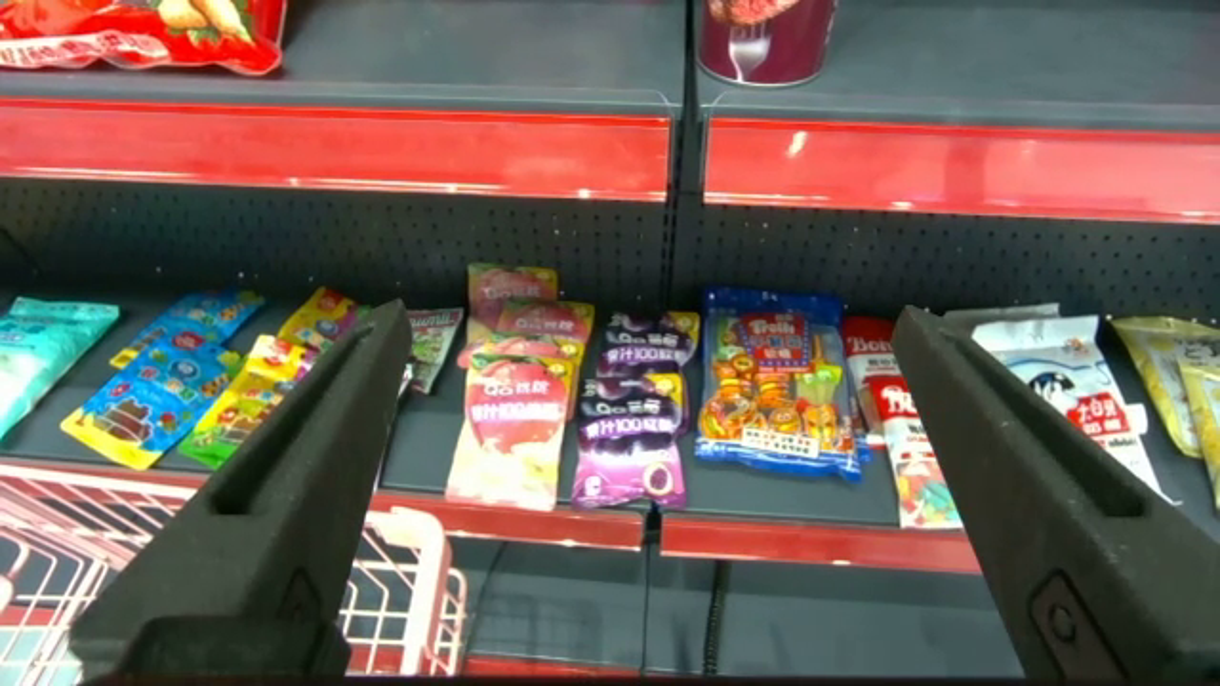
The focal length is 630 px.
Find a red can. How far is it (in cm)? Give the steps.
Position in the image: (765, 37)
Opposite edges: (700, 42), (826, 42)
Span in the image = 826 - 700 = 126 px
Actual span ≈ 6.7 cm
Distance from the camera = focal length · actual span / span in the image = 630 · 6.7 / 126 = 33.5 cm
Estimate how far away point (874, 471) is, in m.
0.64
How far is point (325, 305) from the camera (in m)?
0.81
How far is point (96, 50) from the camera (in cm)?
38.4
